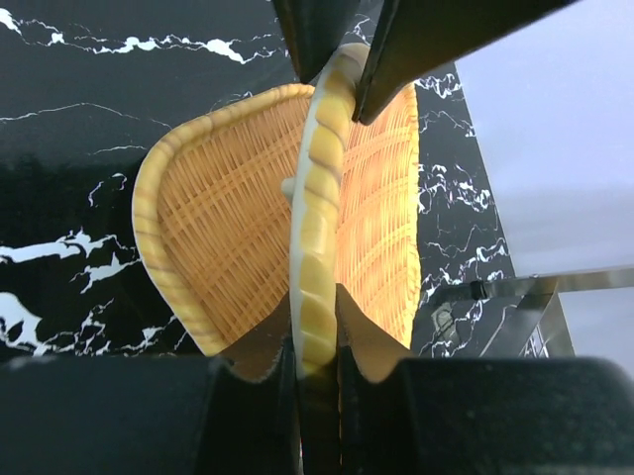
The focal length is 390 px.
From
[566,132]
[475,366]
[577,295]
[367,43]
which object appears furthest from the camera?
[577,295]

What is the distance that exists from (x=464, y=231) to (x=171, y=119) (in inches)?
14.00

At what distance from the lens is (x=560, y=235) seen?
1.668 ft

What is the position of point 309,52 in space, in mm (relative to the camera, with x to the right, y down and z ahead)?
(-3, -44, 91)

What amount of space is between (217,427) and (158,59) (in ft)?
0.759

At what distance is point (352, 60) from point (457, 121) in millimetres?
466

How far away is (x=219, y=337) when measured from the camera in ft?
0.610

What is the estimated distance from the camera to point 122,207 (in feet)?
0.623

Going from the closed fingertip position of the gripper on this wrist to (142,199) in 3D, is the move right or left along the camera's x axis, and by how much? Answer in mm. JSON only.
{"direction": "left", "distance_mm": 78}

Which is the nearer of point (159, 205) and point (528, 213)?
point (159, 205)

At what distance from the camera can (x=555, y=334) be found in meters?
0.439

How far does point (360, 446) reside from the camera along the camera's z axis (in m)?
0.059

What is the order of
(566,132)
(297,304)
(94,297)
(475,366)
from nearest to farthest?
(475,366), (297,304), (94,297), (566,132)

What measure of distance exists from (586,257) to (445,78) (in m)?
0.296

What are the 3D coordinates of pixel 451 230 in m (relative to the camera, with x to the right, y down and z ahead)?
(0.147, -0.013, 0.437)

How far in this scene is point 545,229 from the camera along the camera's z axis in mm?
518

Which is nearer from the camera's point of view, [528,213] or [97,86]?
[97,86]

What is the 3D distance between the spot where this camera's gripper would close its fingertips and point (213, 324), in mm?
68

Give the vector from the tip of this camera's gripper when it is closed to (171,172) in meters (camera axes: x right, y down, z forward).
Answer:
(-0.069, -0.052, 0.035)

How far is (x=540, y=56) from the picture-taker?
0.477m

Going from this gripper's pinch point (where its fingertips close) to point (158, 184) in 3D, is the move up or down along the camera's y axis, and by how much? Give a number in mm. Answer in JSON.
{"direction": "up", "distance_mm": 45}

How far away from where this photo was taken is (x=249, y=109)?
22.3cm

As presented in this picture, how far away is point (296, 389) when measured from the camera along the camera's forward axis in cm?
8.7

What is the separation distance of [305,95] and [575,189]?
0.402 m

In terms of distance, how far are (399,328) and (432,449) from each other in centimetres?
25.2

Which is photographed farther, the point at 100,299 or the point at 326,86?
the point at 100,299

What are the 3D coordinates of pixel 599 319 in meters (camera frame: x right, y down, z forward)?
(0.363, 0.101, 0.500)
